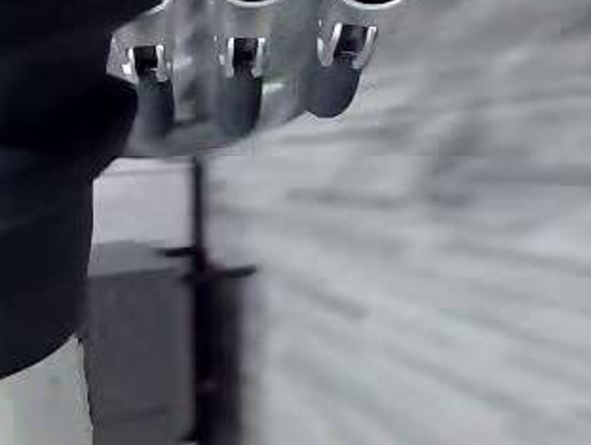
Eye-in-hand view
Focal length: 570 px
> In this picture, how far from the camera is pixel 457,88?
Approx. 0.885 m.
> How far is pixel 491,246 from me, looking through this camera?
Approx. 0.852 m.
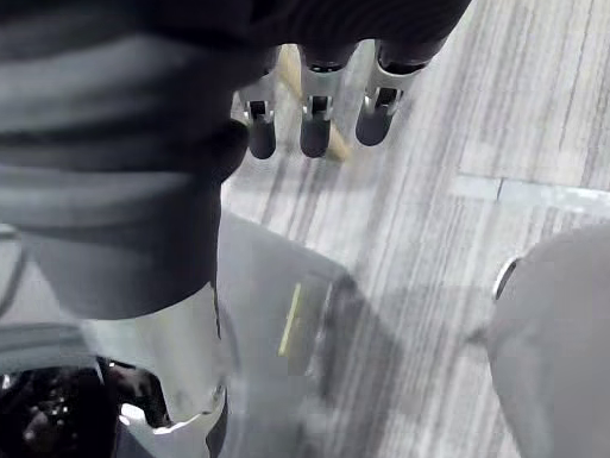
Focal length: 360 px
> In this picture, how far from the camera is pixel 150,414?
Approx. 0.073 m.
> How far is pixel 585,343 from me, looking through this camera?
Approx. 0.151 m.
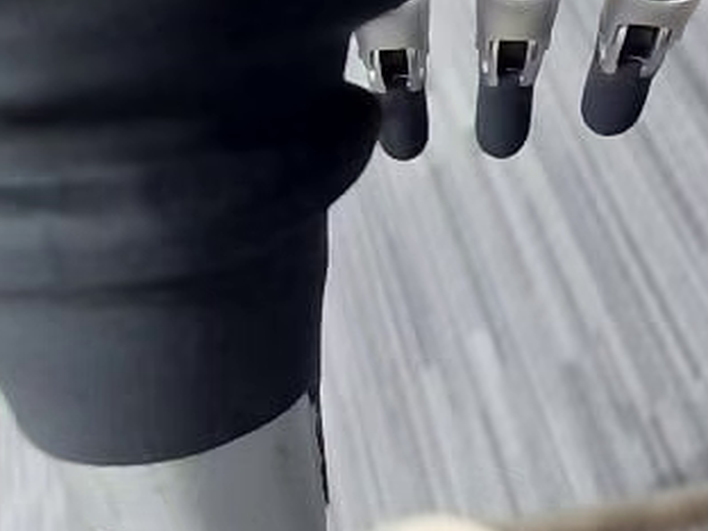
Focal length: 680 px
> In this picture, how far from the camera is pixel 534,302?
Approx. 0.846 m.
> How far is pixel 171,237 from me, looking through this camera?
Approx. 0.054 m.
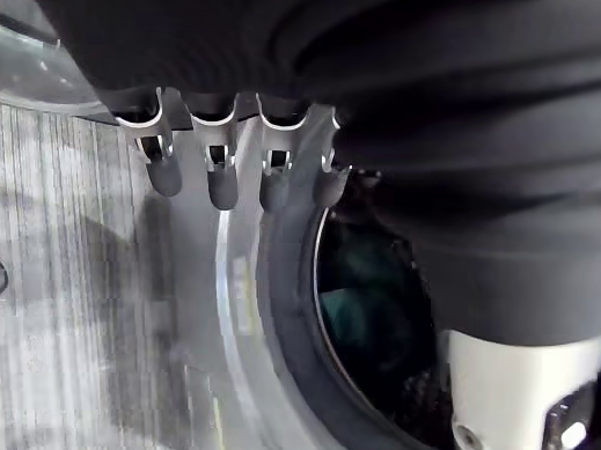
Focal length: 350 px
> In this picture, how far from the camera is pixel 453,248?
Approx. 0.065 m.
> How far is pixel 97,176 from me, looking through this camera?
Approx. 0.577 m.
